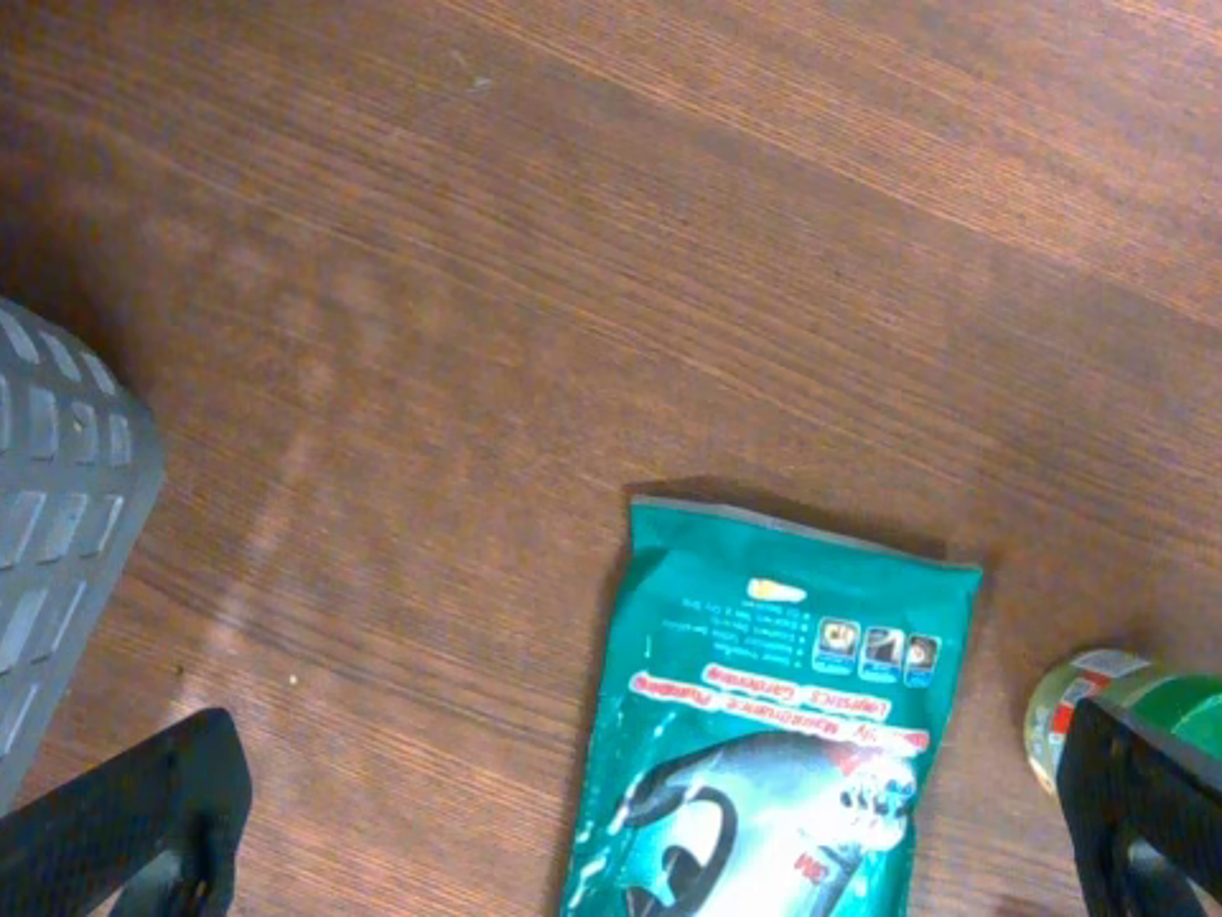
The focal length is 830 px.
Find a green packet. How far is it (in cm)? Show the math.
Location: (790, 627)
Edge pixels: (598, 701), (931, 763)
Apparent size = √((931 − 598)² + (763 − 701)²) = 339 px
True size ≈ 12.9 cm
Depth = focal length × true size ÷ apparent size = 830 × 12.9 ÷ 339 = 31.6 cm
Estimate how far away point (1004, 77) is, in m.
0.363
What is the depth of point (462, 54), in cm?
35.1
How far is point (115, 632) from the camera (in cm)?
32.3
